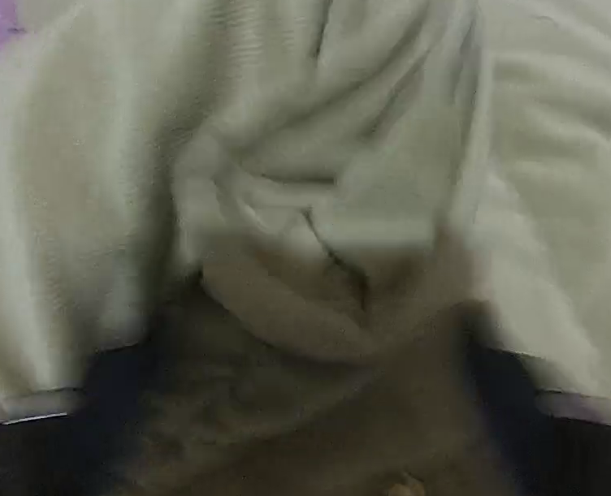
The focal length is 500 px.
The point at 380,417 is at a depth of 0.18 m.
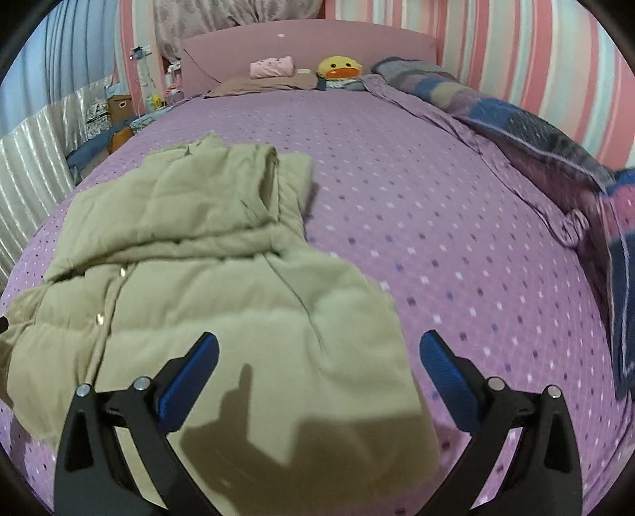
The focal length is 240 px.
The point at 482,183 is at a depth of 0.46 m.
